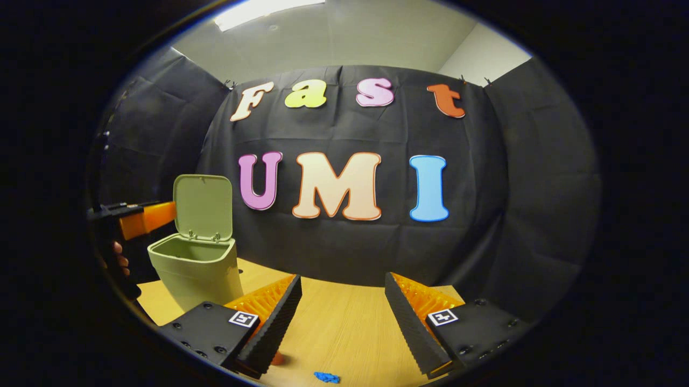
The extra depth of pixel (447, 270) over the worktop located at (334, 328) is 9 inches.
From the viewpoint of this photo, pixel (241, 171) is 30 inches away.
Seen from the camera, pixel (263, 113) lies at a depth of 30 inches.
